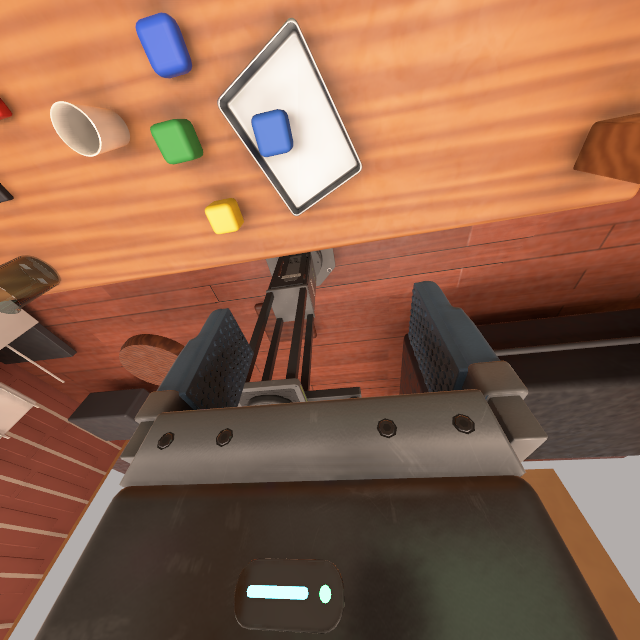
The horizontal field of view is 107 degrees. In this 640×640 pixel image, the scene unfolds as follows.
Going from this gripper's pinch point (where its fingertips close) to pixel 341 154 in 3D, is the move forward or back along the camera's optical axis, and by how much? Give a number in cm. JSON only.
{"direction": "forward", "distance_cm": 20.2}

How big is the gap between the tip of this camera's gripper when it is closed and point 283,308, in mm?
866

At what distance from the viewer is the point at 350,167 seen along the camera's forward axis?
0.343 m

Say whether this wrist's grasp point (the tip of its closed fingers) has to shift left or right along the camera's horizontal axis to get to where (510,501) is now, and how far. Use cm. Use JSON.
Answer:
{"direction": "right", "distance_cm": 3.4}

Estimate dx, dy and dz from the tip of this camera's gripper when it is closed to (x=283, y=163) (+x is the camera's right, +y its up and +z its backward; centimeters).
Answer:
(-5.5, 23.0, -21.1)

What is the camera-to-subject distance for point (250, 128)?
31.7 centimetres

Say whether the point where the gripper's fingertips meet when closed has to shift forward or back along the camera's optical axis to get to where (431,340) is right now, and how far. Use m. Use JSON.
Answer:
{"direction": "back", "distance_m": 0.035}

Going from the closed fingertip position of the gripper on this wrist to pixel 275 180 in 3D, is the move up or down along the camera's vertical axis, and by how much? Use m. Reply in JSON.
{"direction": "up", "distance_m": 0.210}

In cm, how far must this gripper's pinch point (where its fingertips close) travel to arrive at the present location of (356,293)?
137.7

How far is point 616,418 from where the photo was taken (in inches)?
44.40

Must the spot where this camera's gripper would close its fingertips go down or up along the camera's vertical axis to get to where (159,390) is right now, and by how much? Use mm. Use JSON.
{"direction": "down", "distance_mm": 25}

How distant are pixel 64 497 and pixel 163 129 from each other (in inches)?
141.13

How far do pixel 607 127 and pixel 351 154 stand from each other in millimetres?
317

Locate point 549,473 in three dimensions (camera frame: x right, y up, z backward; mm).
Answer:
(3349, -2240, -3414)

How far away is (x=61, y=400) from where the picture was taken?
233.0cm

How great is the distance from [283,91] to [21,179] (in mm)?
433

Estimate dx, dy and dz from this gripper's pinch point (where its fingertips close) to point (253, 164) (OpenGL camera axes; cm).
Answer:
(-10.0, 23.1, -21.5)

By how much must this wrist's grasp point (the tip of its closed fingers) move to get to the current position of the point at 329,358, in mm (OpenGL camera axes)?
(76, -312, -1772)

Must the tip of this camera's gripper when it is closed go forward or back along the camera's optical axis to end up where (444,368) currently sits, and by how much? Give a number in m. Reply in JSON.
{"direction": "back", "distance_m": 0.047}

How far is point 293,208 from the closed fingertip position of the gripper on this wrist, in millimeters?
301
